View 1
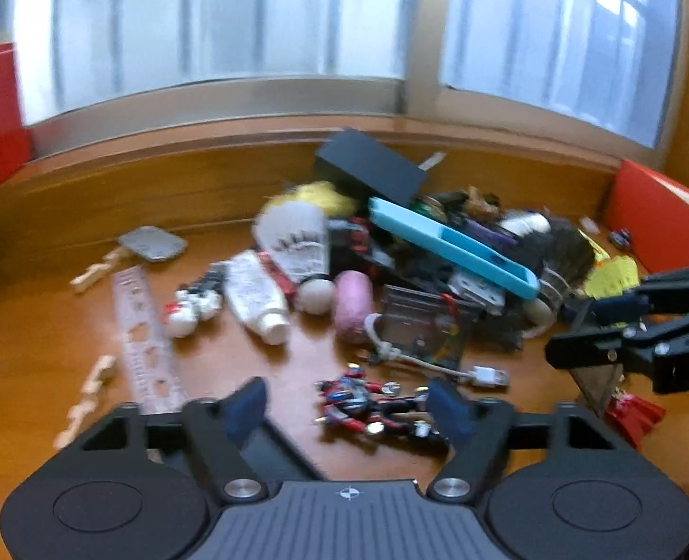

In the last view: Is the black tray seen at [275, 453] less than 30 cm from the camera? Yes.
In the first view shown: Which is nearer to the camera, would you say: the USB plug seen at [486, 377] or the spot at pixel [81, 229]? The USB plug seen at [486, 377].
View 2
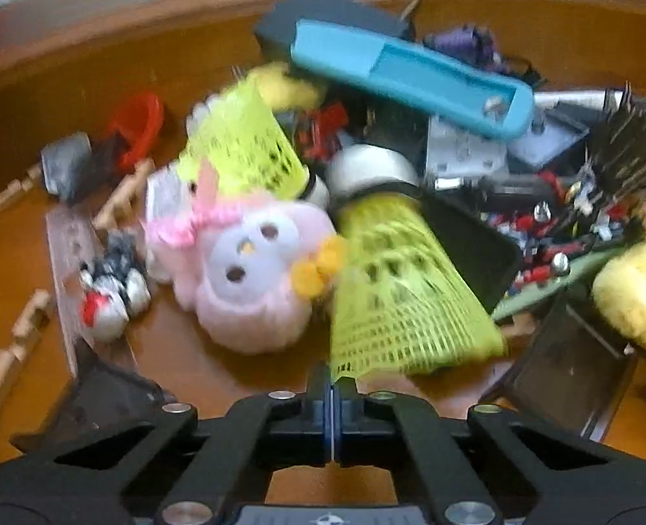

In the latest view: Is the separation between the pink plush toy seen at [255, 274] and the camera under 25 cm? Yes.
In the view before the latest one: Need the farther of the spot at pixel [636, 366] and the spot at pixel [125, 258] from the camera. The spot at pixel [125, 258].
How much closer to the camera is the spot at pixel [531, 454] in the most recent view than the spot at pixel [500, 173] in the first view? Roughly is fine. 34 cm.
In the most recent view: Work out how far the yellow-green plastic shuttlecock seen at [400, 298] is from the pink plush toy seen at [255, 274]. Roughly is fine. Approximately 7 cm.
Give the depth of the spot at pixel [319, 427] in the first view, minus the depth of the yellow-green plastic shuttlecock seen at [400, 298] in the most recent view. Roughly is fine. 4 cm.
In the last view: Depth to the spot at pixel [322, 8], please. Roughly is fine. Approximately 29 cm.
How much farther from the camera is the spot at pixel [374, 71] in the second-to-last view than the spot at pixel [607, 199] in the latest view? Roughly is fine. 33 cm.
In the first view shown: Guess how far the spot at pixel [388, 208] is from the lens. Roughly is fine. Approximately 27 cm.
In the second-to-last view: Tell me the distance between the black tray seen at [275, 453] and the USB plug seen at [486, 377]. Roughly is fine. Approximately 14 cm.
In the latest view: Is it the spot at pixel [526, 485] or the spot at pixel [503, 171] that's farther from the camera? The spot at pixel [503, 171].
